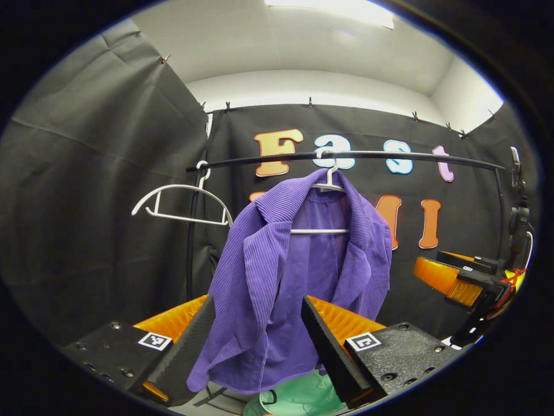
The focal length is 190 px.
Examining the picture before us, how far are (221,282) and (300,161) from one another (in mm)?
811

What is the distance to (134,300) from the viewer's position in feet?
1.329

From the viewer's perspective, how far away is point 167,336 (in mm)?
62

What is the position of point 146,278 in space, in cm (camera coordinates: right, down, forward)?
(-46.0, 28.9, 49.1)

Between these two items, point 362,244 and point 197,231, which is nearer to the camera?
point 362,244

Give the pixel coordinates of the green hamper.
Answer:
(297, 398)

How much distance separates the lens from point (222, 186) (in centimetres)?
97.8

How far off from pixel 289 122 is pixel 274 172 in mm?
379

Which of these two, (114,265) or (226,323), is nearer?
(226,323)

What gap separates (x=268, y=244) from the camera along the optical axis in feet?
0.772

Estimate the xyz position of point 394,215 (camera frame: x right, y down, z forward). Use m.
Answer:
(0.589, 0.042, 0.789)

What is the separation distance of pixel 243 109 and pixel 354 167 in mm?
822

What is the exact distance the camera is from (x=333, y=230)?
356 mm

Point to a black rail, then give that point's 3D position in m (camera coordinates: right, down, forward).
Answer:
(354, 155), at (0.166, -0.125, 0.354)

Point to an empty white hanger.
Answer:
[180,203]

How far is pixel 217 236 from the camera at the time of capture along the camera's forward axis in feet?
3.121

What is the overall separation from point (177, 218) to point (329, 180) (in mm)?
360

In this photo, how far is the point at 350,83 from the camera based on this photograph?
4.758 ft

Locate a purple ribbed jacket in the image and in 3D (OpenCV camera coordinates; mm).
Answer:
(291,272), at (27, 124, 296)

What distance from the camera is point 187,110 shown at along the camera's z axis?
75.8 cm

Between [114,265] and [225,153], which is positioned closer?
[114,265]
